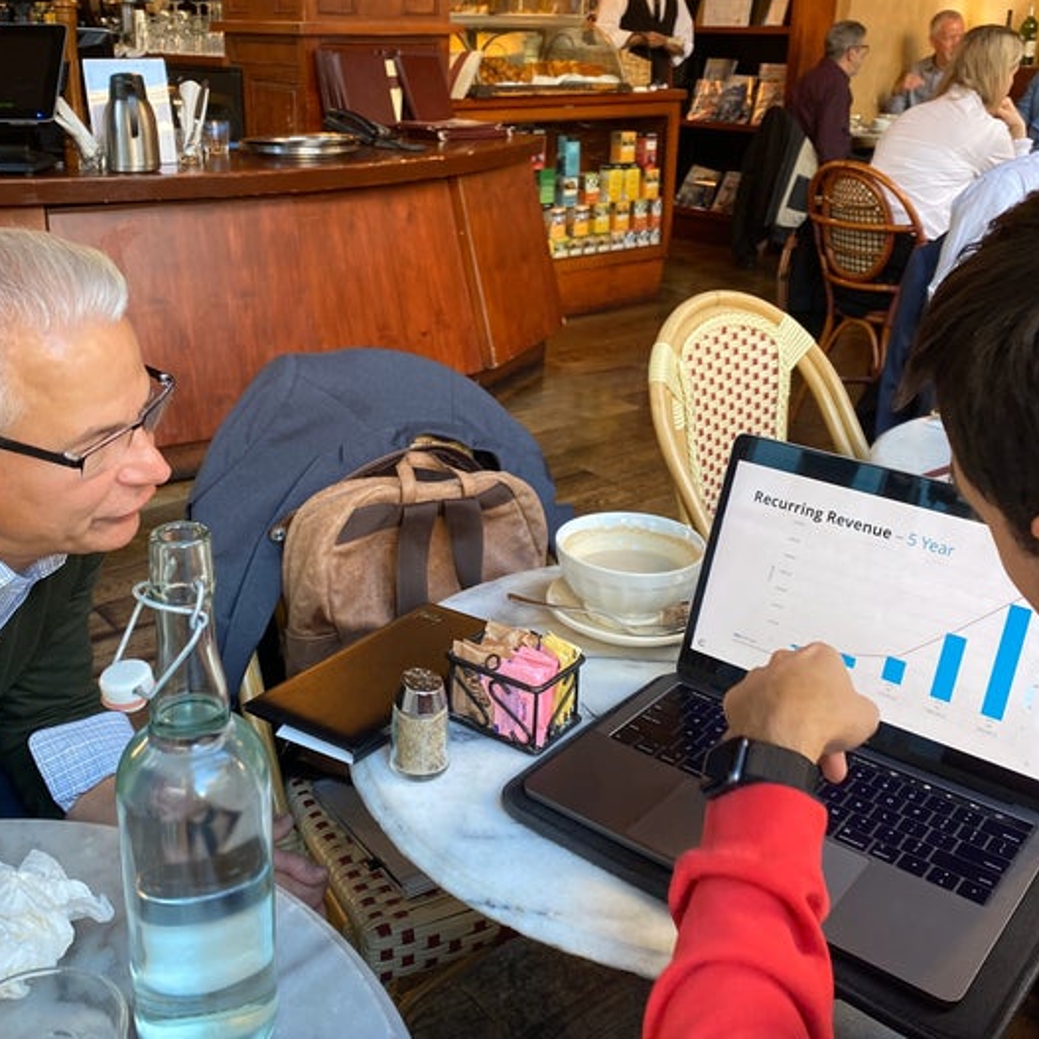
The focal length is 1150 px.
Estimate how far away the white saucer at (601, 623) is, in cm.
127.6
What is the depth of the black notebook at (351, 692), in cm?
119.7
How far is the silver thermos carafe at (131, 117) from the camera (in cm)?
341.4
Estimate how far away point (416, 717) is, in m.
1.062
